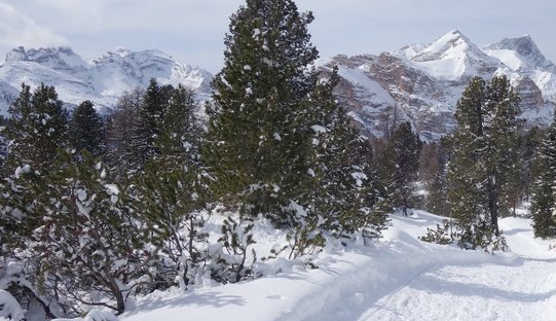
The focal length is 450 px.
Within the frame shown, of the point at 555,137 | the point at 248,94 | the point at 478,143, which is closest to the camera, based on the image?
the point at 248,94

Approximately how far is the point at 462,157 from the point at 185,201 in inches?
806

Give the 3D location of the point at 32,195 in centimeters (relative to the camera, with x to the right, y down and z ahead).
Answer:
(-447, 66, 870)

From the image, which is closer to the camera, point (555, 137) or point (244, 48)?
point (244, 48)

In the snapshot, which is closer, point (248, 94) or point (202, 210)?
point (202, 210)

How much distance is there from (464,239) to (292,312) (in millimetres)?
16866

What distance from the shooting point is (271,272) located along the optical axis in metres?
9.08

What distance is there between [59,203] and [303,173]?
8.23 meters

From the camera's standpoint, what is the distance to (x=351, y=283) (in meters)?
9.06

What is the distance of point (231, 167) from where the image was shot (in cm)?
1442

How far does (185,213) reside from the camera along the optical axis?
8.68 m

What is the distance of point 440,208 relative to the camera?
2294 inches

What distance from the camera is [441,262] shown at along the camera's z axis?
14739mm

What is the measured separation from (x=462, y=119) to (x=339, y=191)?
38.8 ft

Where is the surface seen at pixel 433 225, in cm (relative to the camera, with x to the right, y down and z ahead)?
(1327, 558, 3723)

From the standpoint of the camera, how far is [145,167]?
916cm

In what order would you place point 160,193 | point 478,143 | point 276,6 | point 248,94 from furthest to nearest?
1. point 478,143
2. point 276,6
3. point 248,94
4. point 160,193

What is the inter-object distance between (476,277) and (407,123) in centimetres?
3574

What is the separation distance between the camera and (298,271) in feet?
29.5

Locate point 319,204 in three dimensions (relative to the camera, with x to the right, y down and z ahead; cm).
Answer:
(139, 147, 1505)

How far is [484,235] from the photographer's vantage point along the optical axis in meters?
21.3

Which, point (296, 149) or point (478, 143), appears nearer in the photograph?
point (296, 149)

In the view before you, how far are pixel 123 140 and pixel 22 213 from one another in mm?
44141
